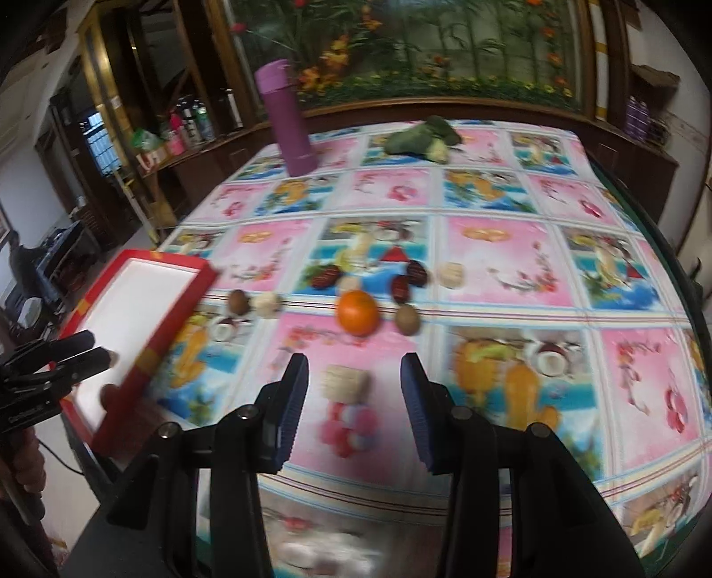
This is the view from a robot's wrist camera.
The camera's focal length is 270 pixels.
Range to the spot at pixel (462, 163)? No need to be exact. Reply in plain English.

In camera coordinates, the spot at pixel (462, 163) has a depth of 39 cm.

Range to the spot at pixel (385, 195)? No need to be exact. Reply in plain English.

In camera coordinates, the spot at pixel (385, 195) has a depth of 35 cm.

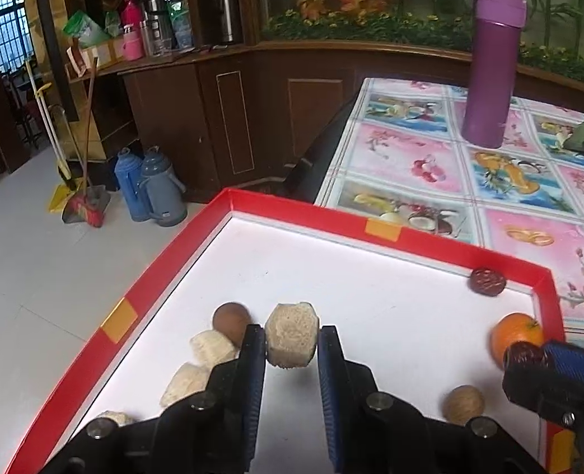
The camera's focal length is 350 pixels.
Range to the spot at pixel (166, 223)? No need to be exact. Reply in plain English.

In camera coordinates, the spot at pixel (166, 223) has a depth of 155 cm.

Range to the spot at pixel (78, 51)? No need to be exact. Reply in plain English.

In camera coordinates, the spot at pixel (78, 51) has a depth of 132 cm.

